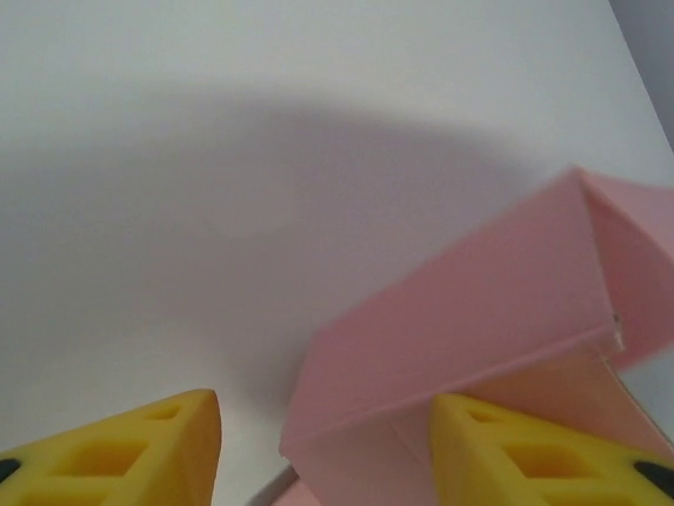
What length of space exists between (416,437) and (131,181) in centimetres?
12.2

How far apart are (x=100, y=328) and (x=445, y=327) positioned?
0.102 metres

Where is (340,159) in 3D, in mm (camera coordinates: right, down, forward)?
(2, -46, 227)

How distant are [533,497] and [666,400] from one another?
426 mm

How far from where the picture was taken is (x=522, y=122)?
374mm

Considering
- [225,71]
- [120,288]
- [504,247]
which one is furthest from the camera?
[225,71]

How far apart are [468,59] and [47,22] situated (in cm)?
28.5

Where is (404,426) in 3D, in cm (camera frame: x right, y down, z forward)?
(1.5, 3.8, 10.2)

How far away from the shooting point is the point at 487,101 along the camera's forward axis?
34.4cm

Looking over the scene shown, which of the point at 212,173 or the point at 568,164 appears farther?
the point at 568,164

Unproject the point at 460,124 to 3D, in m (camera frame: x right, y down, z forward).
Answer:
(0.083, -0.087, 0.310)

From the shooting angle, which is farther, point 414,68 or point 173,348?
point 414,68

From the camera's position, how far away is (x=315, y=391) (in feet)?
0.443

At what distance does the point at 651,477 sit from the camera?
0.205 feet

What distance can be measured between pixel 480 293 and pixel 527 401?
0.027 metres

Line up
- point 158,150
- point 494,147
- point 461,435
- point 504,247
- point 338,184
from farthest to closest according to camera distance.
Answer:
1. point 494,147
2. point 338,184
3. point 158,150
4. point 504,247
5. point 461,435

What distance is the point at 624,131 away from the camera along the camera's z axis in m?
0.548

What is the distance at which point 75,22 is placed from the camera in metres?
0.158

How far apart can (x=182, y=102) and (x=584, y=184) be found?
0.145m

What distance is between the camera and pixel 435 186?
27.2 centimetres

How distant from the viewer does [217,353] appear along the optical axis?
6.29 inches

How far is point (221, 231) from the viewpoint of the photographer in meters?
0.174

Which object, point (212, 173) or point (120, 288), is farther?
point (212, 173)
